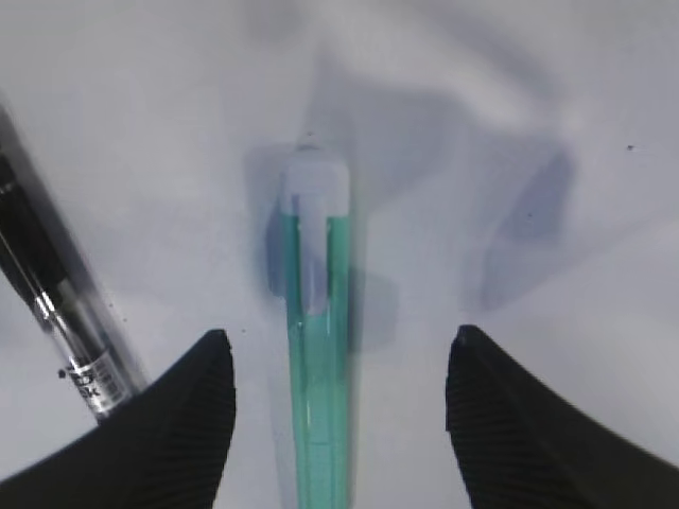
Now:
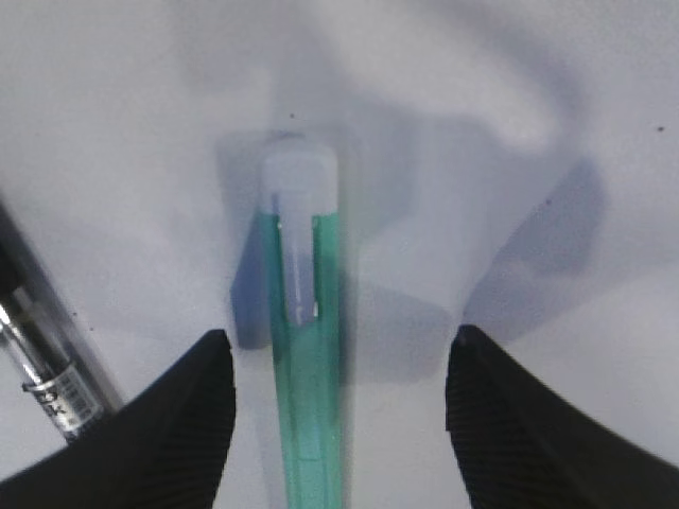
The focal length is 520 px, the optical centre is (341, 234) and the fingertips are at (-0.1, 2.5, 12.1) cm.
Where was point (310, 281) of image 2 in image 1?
[323, 277]
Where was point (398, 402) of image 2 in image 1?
[400, 388]
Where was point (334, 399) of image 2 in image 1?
[342, 384]
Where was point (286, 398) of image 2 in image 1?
[299, 383]
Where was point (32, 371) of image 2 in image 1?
[71, 356]
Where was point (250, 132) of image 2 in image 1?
[275, 144]
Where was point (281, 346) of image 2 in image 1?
[296, 337]
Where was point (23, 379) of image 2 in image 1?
[64, 363]
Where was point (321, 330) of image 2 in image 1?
[332, 320]
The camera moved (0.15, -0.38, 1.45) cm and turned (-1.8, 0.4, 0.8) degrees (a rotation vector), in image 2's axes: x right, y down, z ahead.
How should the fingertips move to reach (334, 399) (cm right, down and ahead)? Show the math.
Match in image 1: (342, 384)
Lens distortion: small
With the camera's turn undone = (342, 384) rotated by (1.8, -0.4, -0.8) degrees = (340, 366)
Parallax in y = 366 - 399 = -33 px
Pixels from centre = 366 - 234 = 132 px
Depth = (focal length * move down - pixels from centre * move ahead) / parallax = (520 * (-0.38) - 132 * 1.45) / (-33) = (-197.6 - 191.4) / (-33) = -389 / (-33) = 11.8 cm
Right of the camera = (x - centre x) * depth / focal length = (334 - 341) * 11.8 / 520 = -0.2 cm
Down from the camera = (y - centre y) * depth / focal length = (399 - 234) * 11.8 / 520 = 3.7 cm
From the fingertips = (right, down, depth) - fingertips = (-0.2, 3.7, 11.8) - (-0.1, 2.5, 12.1) = (-0.1, 1.2, -0.3) cm
If I closed now, would that point be between the fingertips? yes
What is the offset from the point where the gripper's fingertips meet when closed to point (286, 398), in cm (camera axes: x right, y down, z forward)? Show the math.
Match in image 1: (299, 383)
Lens distortion: small
With the camera's turn undone = (299, 383) rotated by (1.8, -0.4, -0.8) degrees = (298, 366)
Parallax in y = 366 - 398 = -32 px
Pixels from centre = 366 - 234 = 132 px
Depth = (focal length * move down - pixels from centre * move ahead) / parallax = (520 * (-0.38) - 132 * 1.45) / (-32) = (-197.6 - 191.4) / (-32) = -389 / (-32) = 12.2 cm
Right of the camera = (x - centre x) * depth / focal length = (286 - 341) * 12.2 / 520 = -1.3 cm
Down from the camera = (y - centre y) * depth / focal length = (398 - 234) * 12.2 / 520 = 3.8 cm
From the fingertips = (right, down, depth) - fingertips = (-1.3, 3.8, 12.2) - (-0.1, 2.5, 12.1) = (-1.2, 1.3, 0.1) cm
If I closed now, would that point be between the fingertips? maybe
